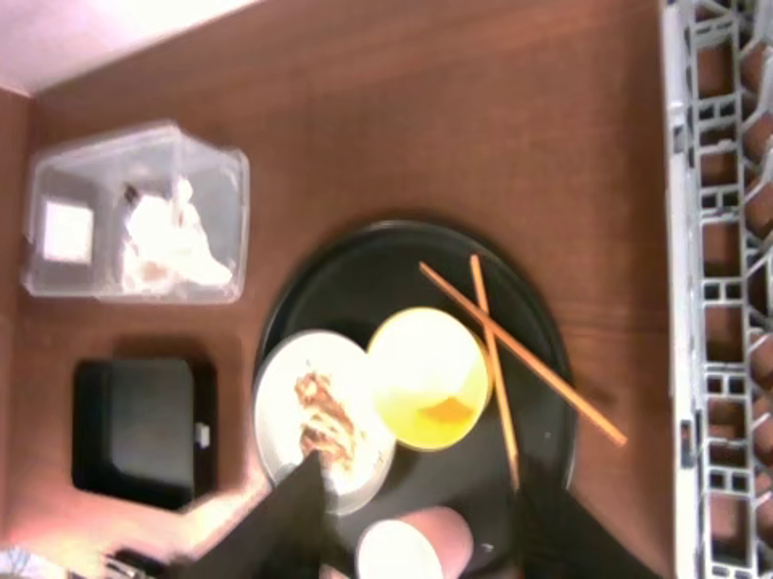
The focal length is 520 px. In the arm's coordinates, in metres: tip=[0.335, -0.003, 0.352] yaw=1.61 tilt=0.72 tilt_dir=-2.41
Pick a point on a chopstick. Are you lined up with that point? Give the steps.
Chopstick: at (538, 367)
Where the gripper would land if it went straight down: (644, 373)
Offset right in the picture ~ -0.083 m
Offset up in the picture ~ 0.003 m
Picture right, in the arm's axes = (cos(yaw), sin(yaw)) = (cos(1.61), sin(1.61)) = (-0.039, 0.999)
Picture up, in the arm's axes = (-sin(yaw), cos(yaw)) = (-0.999, -0.039)
Move = offset right * picture right + offset up * picture up = -0.083 * (-0.039, 0.999) + 0.003 * (-0.999, -0.039) = (0.000, -0.083) m
New position = tip + move = (0.335, -0.003) + (0.000, -0.083) = (0.335, -0.086) m
Length of the move = sqrt(0.000**2 + (-0.083)**2) = 0.083 m
Lined up (within 0.02 m)? 0.083 >= 0.02, so no
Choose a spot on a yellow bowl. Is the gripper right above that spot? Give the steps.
Yellow bowl: at (427, 354)
Where the gripper would land if it went straight down: (644, 373)
Offset right in the picture ~ -0.187 m
Offset up in the picture ~ 0.012 m
Picture right, in the arm's axes = (cos(yaw), sin(yaw)) = (cos(1.61), sin(1.61)) = (-0.039, 0.999)
Picture up, in the arm's axes = (-sin(yaw), cos(yaw)) = (-0.999, -0.039)
Move = offset right * picture right + offset up * picture up = -0.187 * (-0.039, 0.999) + 0.012 * (-0.999, -0.039) = (-0.005, -0.187) m
New position = tip + move = (0.335, -0.003) + (-0.005, -0.187) = (0.330, -0.190) m
Length of the move = sqrt((-0.005)**2 + (-0.187)**2) = 0.187 m
Lined up (within 0.02 m)? 0.187 >= 0.02, so no
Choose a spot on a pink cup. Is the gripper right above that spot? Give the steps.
Pink cup: at (416, 546)
Where the gripper would land if it went straight down: (644, 373)
Offset right in the picture ~ -0.165 m
Offset up in the picture ~ -0.138 m
Picture right, in the arm's axes = (cos(yaw), sin(yaw)) = (cos(1.61), sin(1.61)) = (-0.039, 0.999)
Picture up, in the arm's axes = (-sin(yaw), cos(yaw)) = (-0.999, -0.039)
Move = offset right * picture right + offset up * picture up = -0.165 * (-0.039, 0.999) + (-0.138) * (-0.999, -0.039) = (0.144, -0.159) m
New position = tip + move = (0.335, -0.003) + (0.144, -0.159) = (0.479, -0.162) m
Length of the move = sqrt(0.144**2 + (-0.159)**2) = 0.215 m
Lined up (within 0.02 m)? 0.215 >= 0.02, so no
